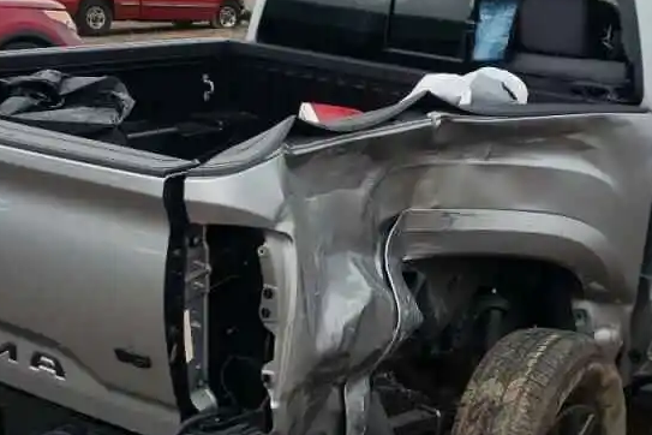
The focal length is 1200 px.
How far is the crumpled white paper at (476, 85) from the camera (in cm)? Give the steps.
Edge pixels: (409, 93), (526, 85)
True size ≈ 33.3 cm
Apparent size = √((526 - 409)² + (93 - 85)²) = 117 px
Depth = focal length · true size / apparent size = 1200 · 33.3 / 117 = 341.5 cm
